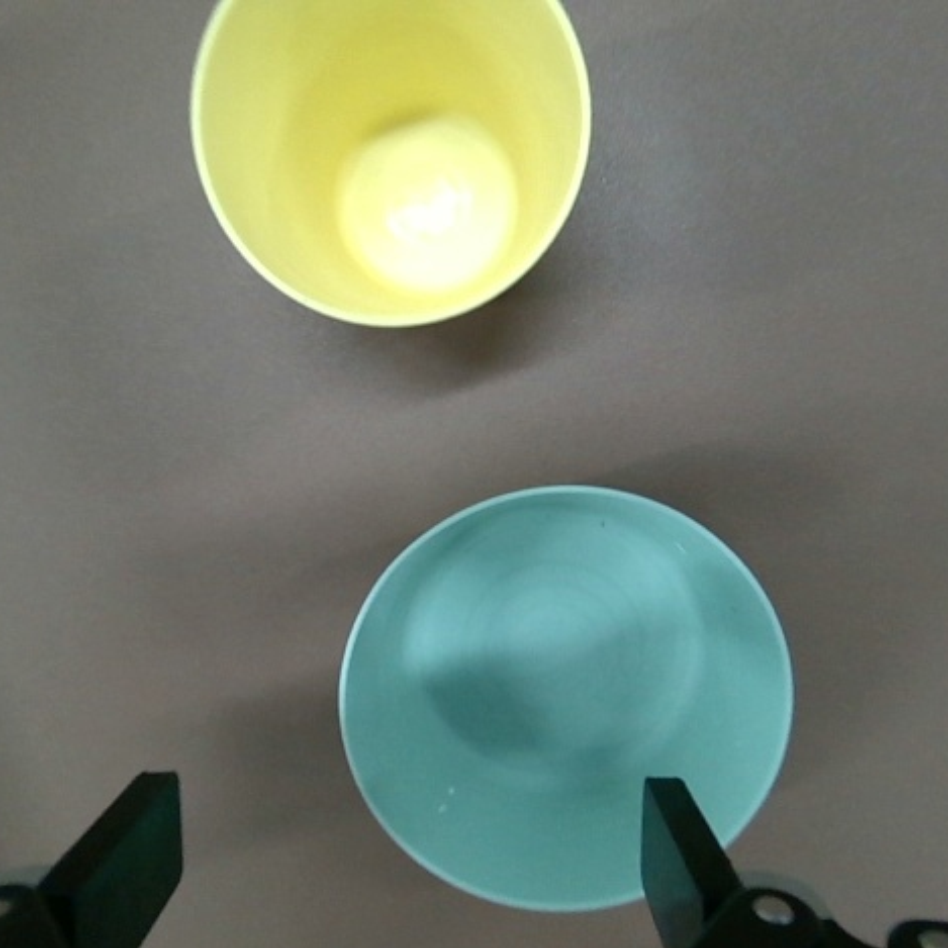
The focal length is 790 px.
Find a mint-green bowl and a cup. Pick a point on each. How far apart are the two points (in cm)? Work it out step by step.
Mint-green bowl: at (564, 645), depth: about 24.4 cm
Cup: at (393, 146), depth: about 20.8 cm
Gap in the image plane: about 14.8 cm
Depth gap = 24.4 - 20.8 = 3.6 cm
Total distance = sqrt(gap in the image plane^2 + depth gap^2) = sqrt(14.8^2 + 3.6^2) = 15.2 cm
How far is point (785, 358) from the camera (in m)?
0.23
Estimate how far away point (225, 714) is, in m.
0.26
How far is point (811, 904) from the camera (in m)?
0.10
